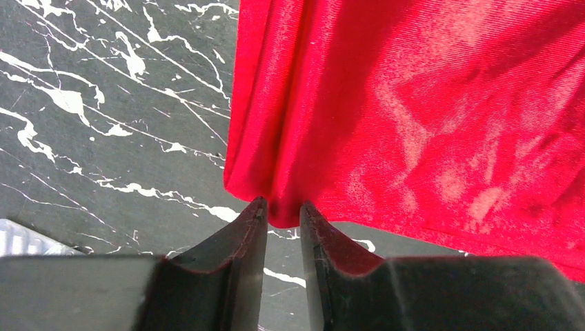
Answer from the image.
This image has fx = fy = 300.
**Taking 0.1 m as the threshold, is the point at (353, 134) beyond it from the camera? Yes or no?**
Yes.

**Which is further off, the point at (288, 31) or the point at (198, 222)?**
point at (198, 222)

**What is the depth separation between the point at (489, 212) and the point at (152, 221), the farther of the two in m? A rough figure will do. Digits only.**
0.04

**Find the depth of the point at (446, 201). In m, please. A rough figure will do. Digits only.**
0.16

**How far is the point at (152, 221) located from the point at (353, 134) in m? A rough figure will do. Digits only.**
0.14

